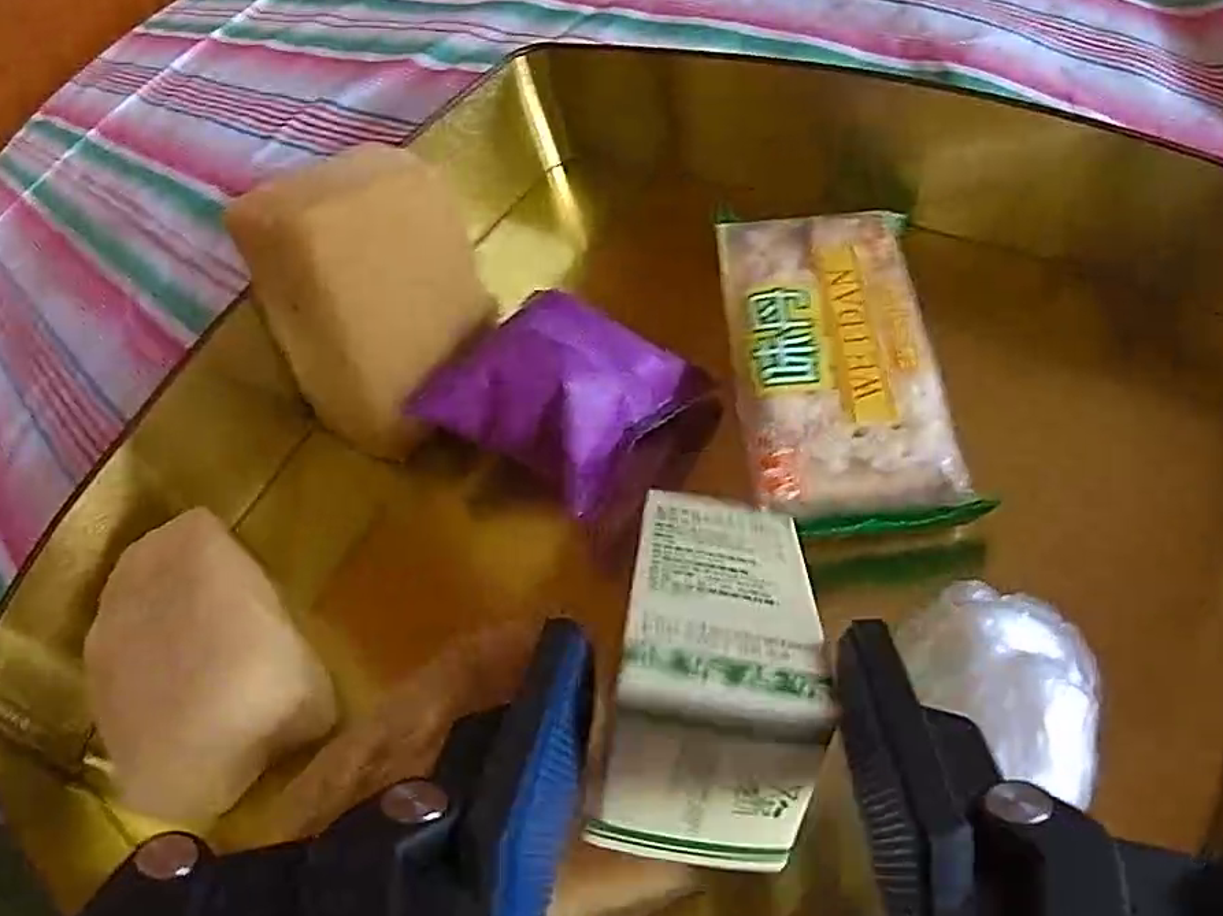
[request] If this image were shown on a transparent display and viewed from its back, is the snack packet at <842, 366> to the right or left of the purple packet at <569, 407>?
[reply] left
[request] After mirroring the image left-to-right, is the gold tray at <1144, 188> on the right or left side?
[reply] left
[request] Which vertical line of a 3x3 composition grid lies farther from the gold tray at <1144, 188>: right or left?
[reply] left
[request] If we want the snack packet at <842, 366> and the purple packet at <569, 407> less likely to touch, which way should the purple packet at <569, 407> be nudged sideways in the picture, left or right?
[reply] left
